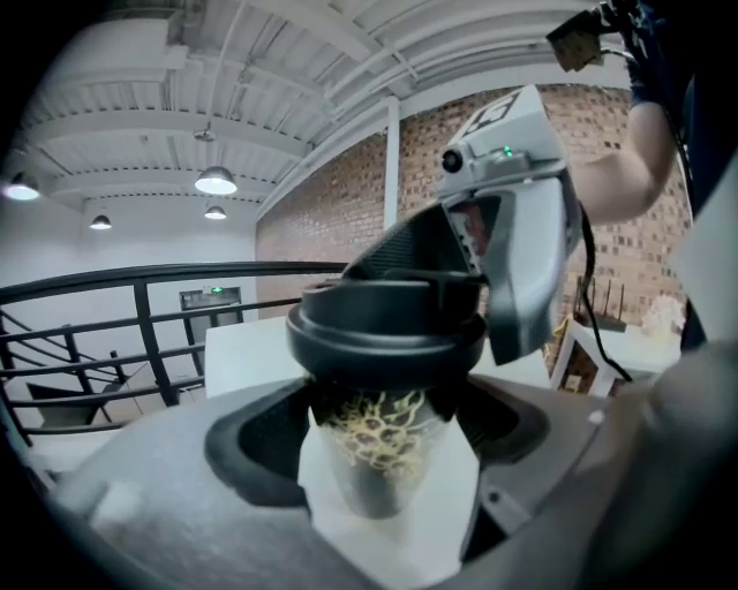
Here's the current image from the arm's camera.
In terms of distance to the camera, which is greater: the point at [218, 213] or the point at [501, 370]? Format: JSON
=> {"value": "point at [218, 213]"}
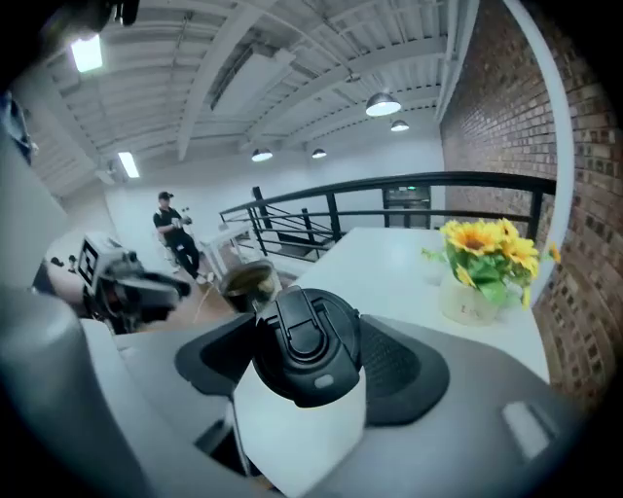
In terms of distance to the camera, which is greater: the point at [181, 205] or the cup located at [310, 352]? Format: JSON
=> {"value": "point at [181, 205]"}
